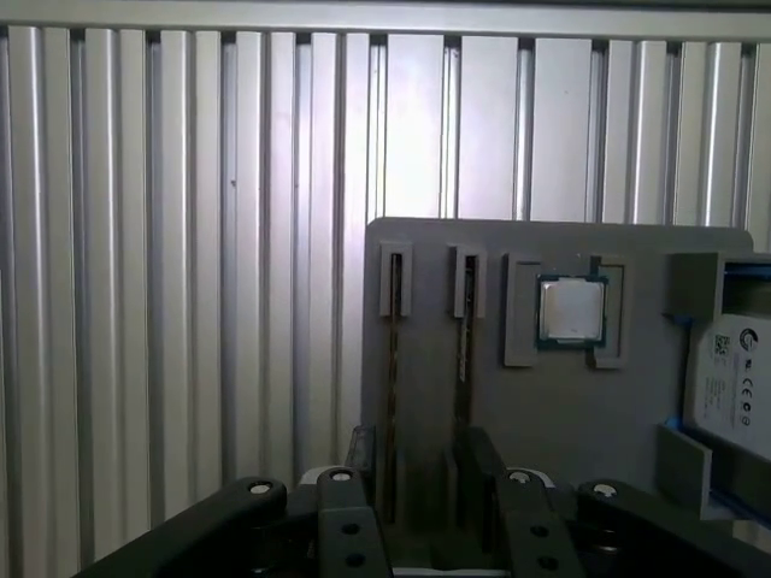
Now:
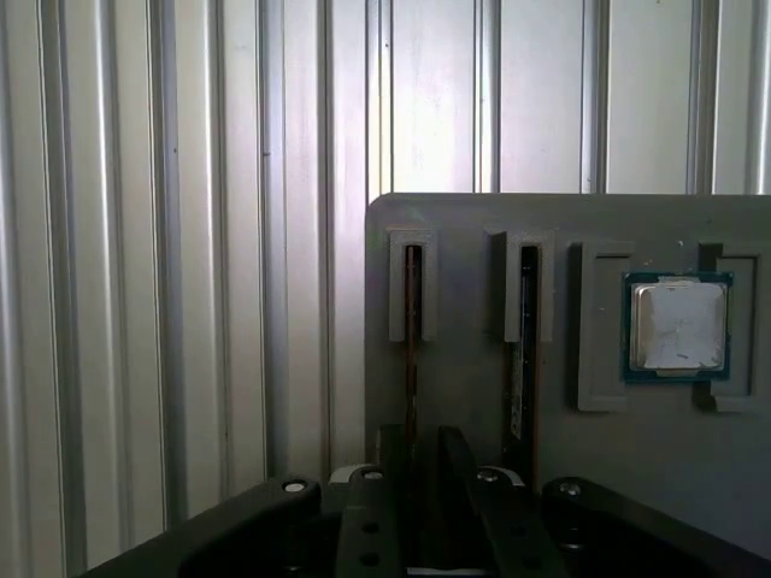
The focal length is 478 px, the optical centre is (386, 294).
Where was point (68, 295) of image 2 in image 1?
[156, 281]
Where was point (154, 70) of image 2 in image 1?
[221, 126]
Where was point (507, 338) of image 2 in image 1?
[456, 315]
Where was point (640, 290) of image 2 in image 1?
[546, 286]
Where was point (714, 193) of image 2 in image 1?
[603, 221]
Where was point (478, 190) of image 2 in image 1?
[443, 216]
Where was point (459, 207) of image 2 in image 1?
[428, 228]
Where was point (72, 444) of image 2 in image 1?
[156, 386]
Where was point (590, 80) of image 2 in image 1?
[521, 142]
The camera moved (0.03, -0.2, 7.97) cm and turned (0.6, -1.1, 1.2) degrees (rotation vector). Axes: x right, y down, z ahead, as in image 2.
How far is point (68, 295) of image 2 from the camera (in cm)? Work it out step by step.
Match in image 1: (156, 281)
Lens distortion: small
With the camera's turn undone = (156, 281) rotated by (-0.6, 1.1, -1.2) degrees = (167, 291)
Shift in x = 167 - 68 = 99 px
Pixels from centre = 167 - 386 = -219 px
Depth = (focal length * move right - pixels from centre * move ahead) / shift = (478 * 0.03 - (-219) * 7.97) / 99 = (14.34 - (-1745.43)) / 99 = 1759.77 / 99 = 17.8 cm
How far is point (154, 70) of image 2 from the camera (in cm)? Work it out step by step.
Match in image 1: (221, 126)
Lens distortion: small
With the camera's turn undone = (221, 126) rotated by (-0.6, 1.1, -1.2) degrees = (228, 136)
Shift in x = 228 - 154 = 74 px
Pixels from centre = 228 - 386 = -158 px
Depth = (focal length * move right - pixels from centre * move ahead) / shift = (478 * 0.03 - (-158) * 7.97) / 74 = (14.34 - (-1259.26)) / 74 = 1273.6 / 74 = 17.2 cm
